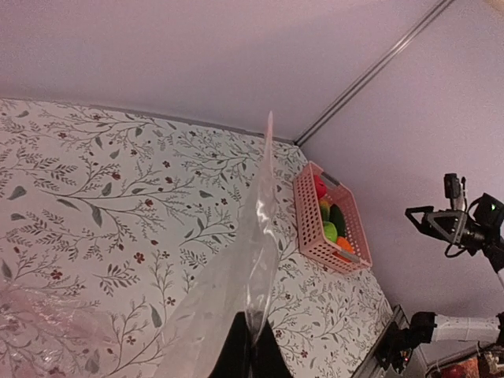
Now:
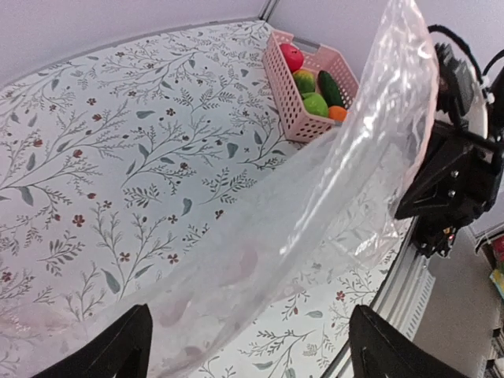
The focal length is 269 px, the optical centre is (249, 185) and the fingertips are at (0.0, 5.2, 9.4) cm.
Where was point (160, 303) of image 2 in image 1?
[189, 346]
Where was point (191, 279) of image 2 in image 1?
[217, 335]
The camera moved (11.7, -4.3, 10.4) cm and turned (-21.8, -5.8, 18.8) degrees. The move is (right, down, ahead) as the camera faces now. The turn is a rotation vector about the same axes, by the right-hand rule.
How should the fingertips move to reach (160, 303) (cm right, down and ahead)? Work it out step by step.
Match in image 1: (189, 346)
Lens distortion: too large to triangulate
Estimated depth ≈ 29.0 cm
Right of the camera ≈ -10.7 cm
Down from the camera ≈ 14.2 cm
Offset = (right, down, depth) - fingertips = (-10.7, 14.2, 29.0) - (0.0, 5.2, 9.4) = (-10.7, 9.0, 19.6) cm
Between the fingers? no
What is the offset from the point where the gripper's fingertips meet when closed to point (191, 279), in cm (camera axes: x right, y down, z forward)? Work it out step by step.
Match in image 1: (217, 335)
Lens distortion: too large to triangulate
Estimated depth ≈ 31.3 cm
Right of the camera ≈ -7.1 cm
Down from the camera ≈ 11.6 cm
Offset = (right, down, depth) - fingertips = (-7.1, 11.6, 31.3) - (0.0, 5.2, 9.4) = (-7.1, 6.4, 21.9) cm
Between the fingers? no
